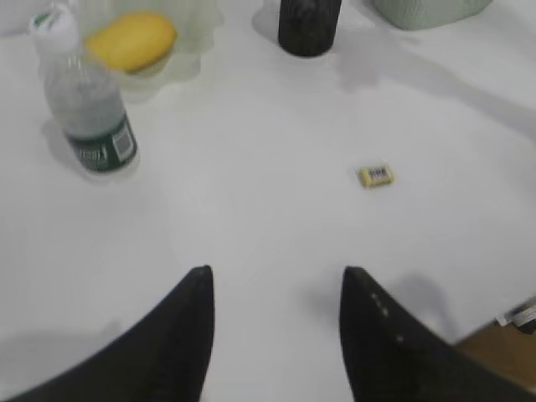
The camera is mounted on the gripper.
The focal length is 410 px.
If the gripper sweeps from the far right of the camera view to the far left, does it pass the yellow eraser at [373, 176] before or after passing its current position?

Before

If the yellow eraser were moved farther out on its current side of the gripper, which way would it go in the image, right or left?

Right

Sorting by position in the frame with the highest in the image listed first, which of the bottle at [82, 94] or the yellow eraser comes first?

The bottle

